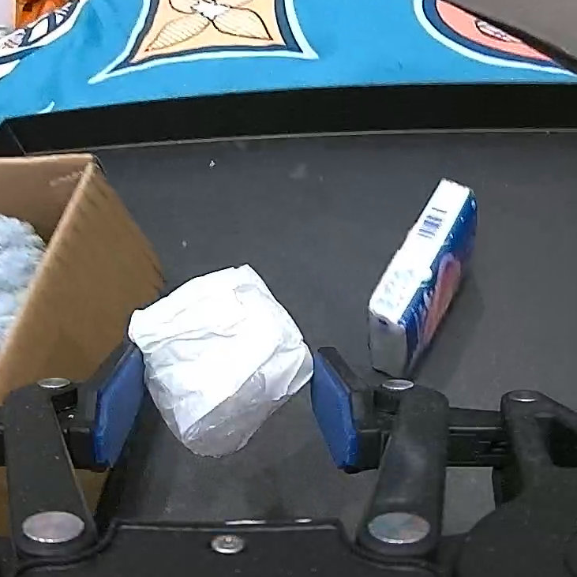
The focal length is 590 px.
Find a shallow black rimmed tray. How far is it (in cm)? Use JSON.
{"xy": [565, 200], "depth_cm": 27.4}
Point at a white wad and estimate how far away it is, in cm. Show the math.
Pixel: (219, 361)
Edges: (153, 400), (292, 319)
Size in the image = sqrt((292 - 153)^2 + (400 - 319)^2) = 161 px
Physical size ≈ 3.8 cm
Distance from the camera = focal length * physical size / size in the image = 590 * 3.8 / 161 = 13.9 cm
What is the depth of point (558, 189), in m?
0.280
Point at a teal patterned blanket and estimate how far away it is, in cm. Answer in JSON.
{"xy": [369, 43], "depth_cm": 42.0}
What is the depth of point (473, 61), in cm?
37.2
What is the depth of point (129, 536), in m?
0.056
